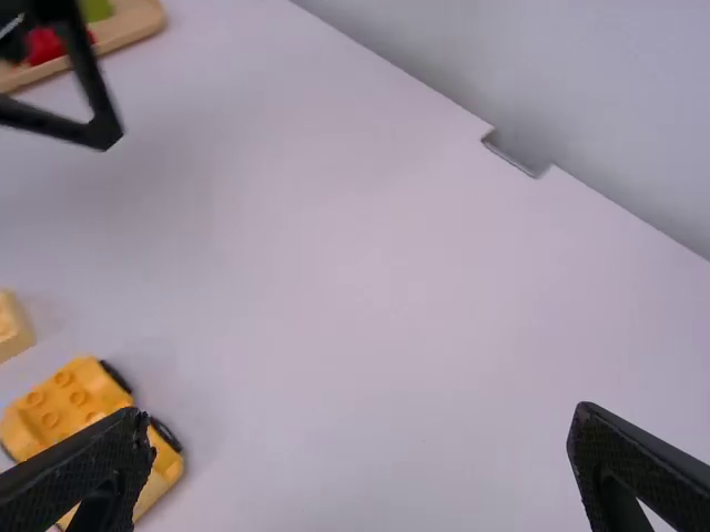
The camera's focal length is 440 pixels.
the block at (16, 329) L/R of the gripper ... left
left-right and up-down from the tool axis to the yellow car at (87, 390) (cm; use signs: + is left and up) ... 15.3, -9.4
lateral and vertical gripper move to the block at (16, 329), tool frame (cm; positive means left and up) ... 20.8, -7.3
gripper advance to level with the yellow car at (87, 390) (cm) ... 11.8
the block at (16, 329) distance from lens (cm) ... 26.1
